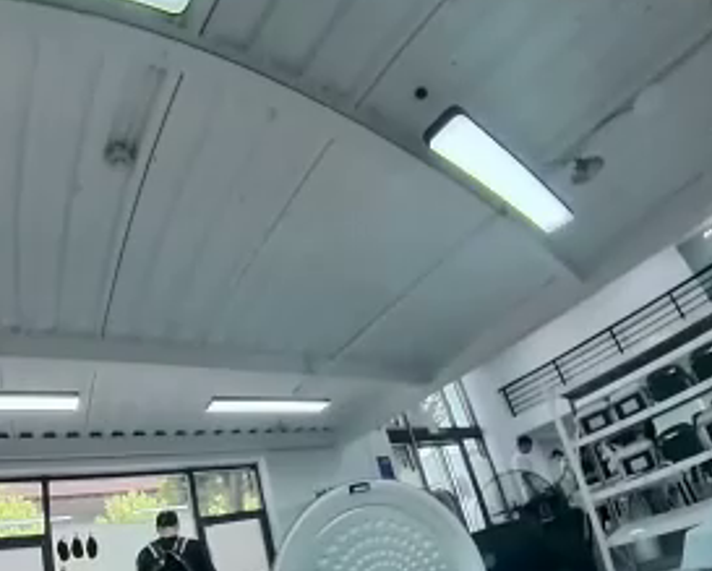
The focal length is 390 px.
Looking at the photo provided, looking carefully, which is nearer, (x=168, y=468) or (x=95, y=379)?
(x=95, y=379)

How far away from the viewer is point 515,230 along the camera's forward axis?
255.8cm

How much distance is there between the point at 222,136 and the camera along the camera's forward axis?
68.60 inches

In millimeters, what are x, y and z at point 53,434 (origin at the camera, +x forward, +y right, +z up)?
(3119, -3065, -1303)

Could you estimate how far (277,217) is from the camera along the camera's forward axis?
7.193 feet

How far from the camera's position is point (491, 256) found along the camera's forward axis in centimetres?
297.1

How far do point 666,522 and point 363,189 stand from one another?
2.998 meters

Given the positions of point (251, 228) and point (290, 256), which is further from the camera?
point (290, 256)

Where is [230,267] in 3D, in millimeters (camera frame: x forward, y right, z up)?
(2353, -742, 129)

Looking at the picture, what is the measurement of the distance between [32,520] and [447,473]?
5.229 m

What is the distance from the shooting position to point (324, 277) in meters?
2.687

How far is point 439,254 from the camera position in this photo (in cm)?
280.9

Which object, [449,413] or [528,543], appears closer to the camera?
[528,543]

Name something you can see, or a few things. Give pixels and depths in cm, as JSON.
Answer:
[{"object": "lid", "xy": [389, 559], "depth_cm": 35.4}]

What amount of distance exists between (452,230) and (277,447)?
11.204 feet

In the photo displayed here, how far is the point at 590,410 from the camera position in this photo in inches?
108.84

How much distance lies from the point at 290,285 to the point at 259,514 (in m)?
3.156

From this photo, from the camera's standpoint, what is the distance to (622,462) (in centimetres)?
245.2
